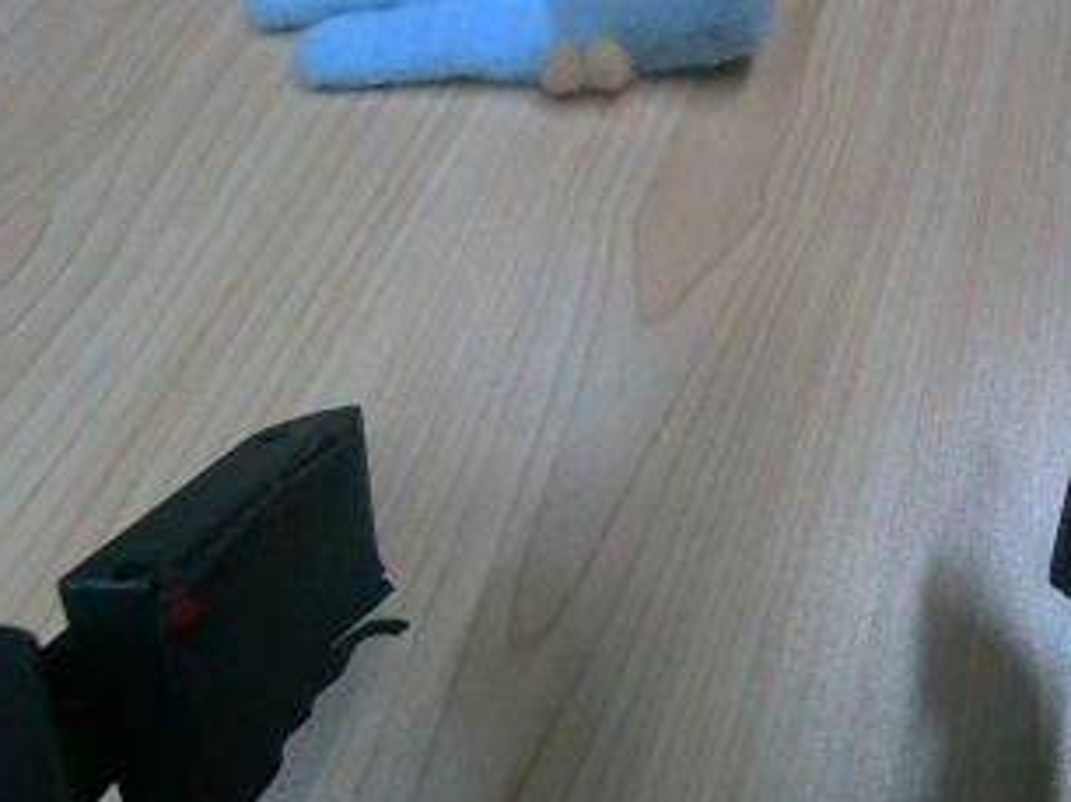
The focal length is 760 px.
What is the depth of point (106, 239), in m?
0.154
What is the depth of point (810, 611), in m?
0.109
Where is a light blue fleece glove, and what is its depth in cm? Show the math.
Pixel: (565, 43)
Edges: (299, 47), (757, 47)
Size in pixels = 757 - 299 = 458 px
True size ≈ 10.1 cm
Depth = focal length · true size / size in pixels = 760 · 10.1 / 458 = 16.8 cm
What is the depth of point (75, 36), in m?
0.188
